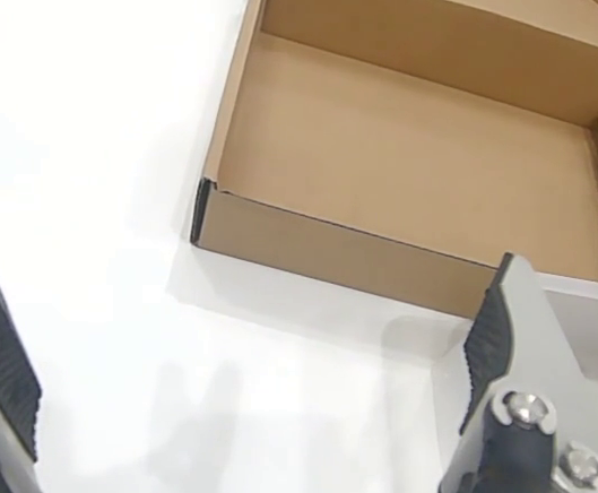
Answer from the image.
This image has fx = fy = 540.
<question>What's the camera's distance to the surface at (413, 63)?
A. 2385 millimetres B. 1357 millimetres C. 772 millimetres D. 439 millimetres</question>
<answer>D.</answer>
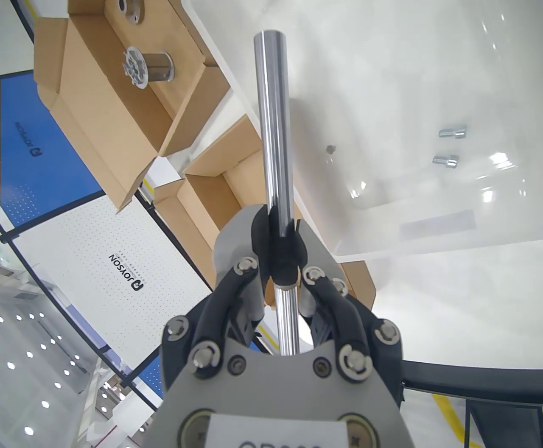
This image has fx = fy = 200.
<question>What's the camera's distance to the rod at (273, 127)?
A. 52 millimetres B. 112 millimetres</question>
<answer>B.</answer>
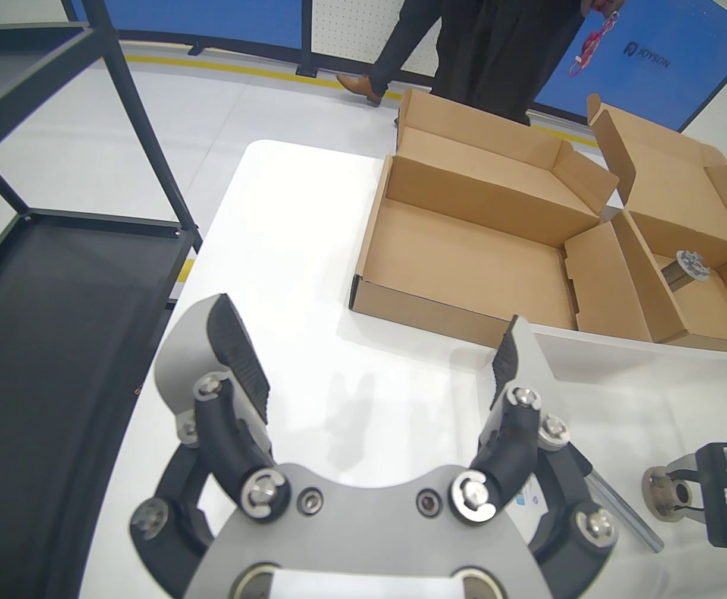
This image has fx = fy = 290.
<question>What's the camera's distance to the table at (290, 238)?
A. 367 millimetres B. 197 millimetres C. 684 millimetres D. 1273 millimetres</question>
<answer>A.</answer>
